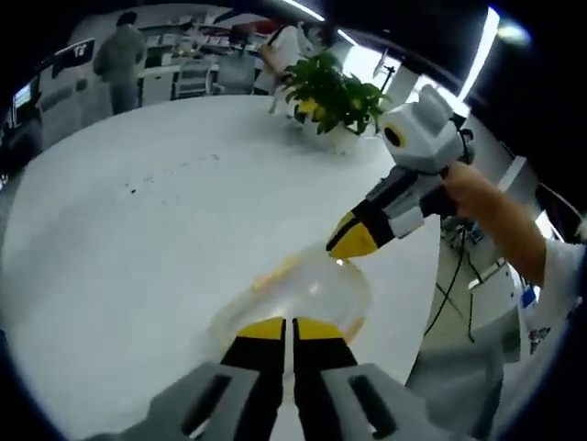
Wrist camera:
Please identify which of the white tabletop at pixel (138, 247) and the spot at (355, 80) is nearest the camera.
The white tabletop at pixel (138, 247).
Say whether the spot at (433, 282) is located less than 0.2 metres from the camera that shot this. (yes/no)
No.
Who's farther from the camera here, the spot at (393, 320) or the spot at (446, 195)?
The spot at (393, 320).
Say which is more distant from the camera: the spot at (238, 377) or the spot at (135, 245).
The spot at (135, 245).
